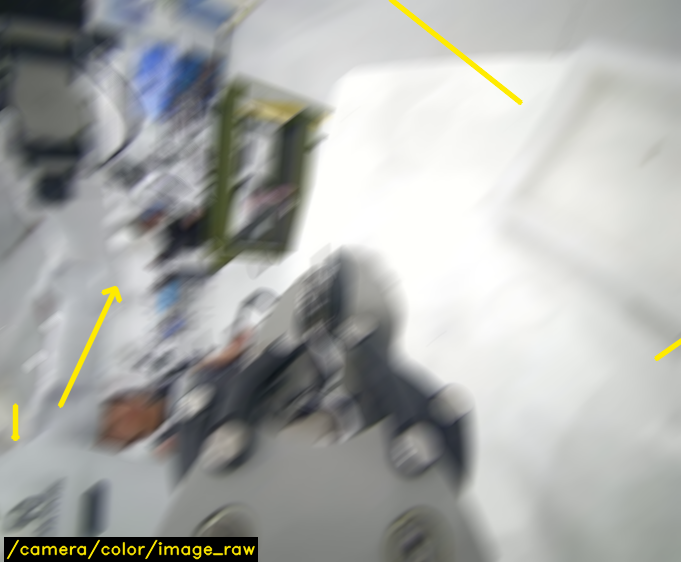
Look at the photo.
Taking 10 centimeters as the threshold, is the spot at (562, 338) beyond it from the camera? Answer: Yes.
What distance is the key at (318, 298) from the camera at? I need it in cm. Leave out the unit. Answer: 10.6
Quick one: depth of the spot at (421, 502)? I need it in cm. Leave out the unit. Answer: 5.1
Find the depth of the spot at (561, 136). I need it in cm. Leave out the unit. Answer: 21.6
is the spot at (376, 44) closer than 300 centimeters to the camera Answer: Yes.
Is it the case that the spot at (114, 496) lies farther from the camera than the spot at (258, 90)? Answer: No.
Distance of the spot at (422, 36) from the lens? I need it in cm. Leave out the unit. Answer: 112.1
